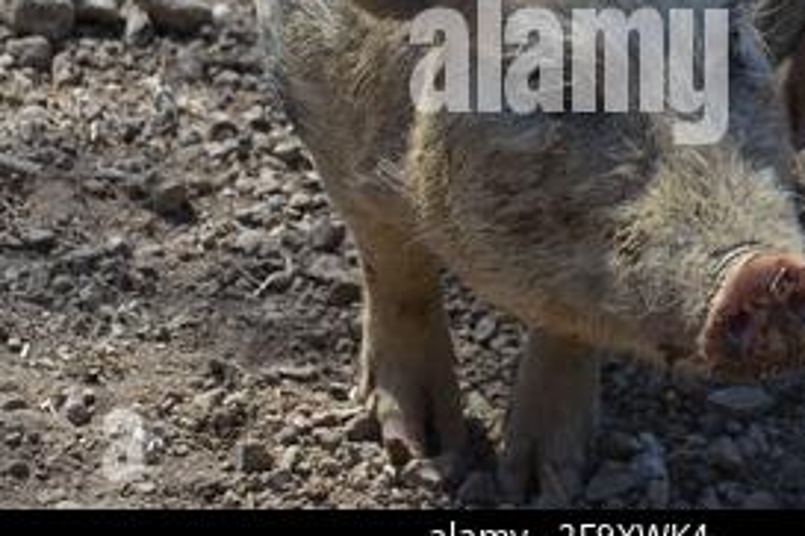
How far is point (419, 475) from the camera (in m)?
4.527
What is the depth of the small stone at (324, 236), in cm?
506.6
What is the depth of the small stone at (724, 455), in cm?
461.7
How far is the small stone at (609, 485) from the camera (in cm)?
454.7
